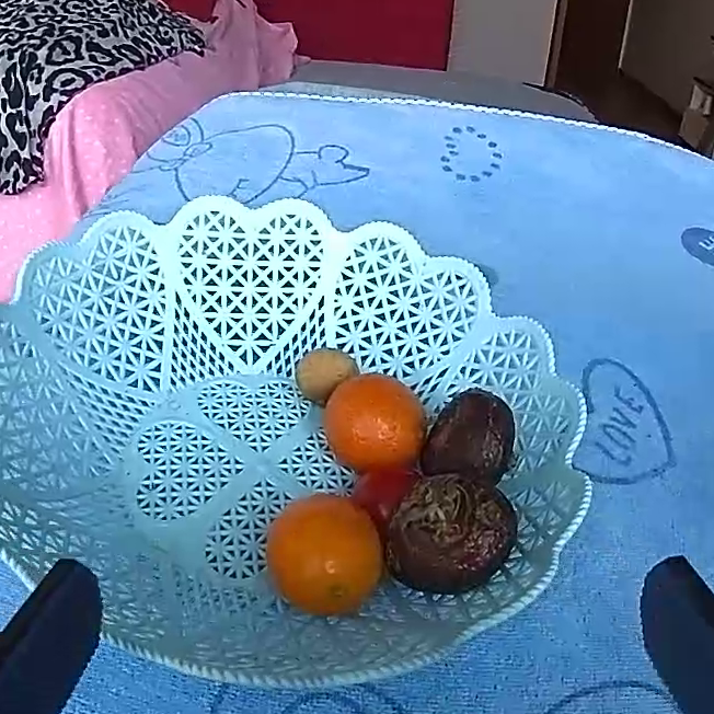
Compared with the pale blue lattice basket at 131,428, the oval orange fruit at 326,552 sits to the right in the photo.
Considering only the image's vertical axis, the way the pale blue lattice basket at 131,428 lies from the oval orange fruit at 326,552 is up.
